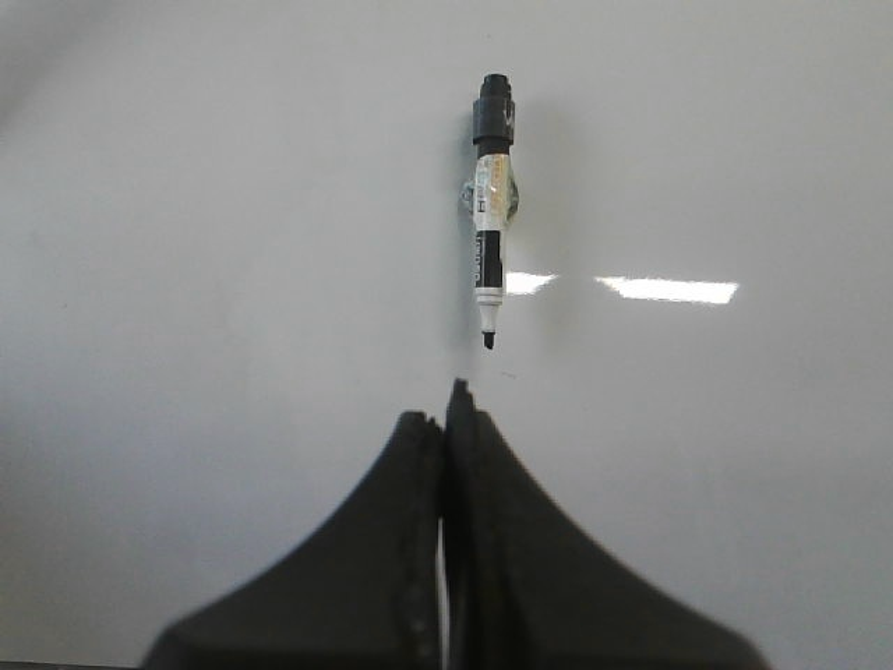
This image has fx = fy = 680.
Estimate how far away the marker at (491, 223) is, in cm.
34.5
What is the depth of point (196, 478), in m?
0.358
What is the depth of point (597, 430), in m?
0.358
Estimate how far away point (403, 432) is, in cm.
11.6
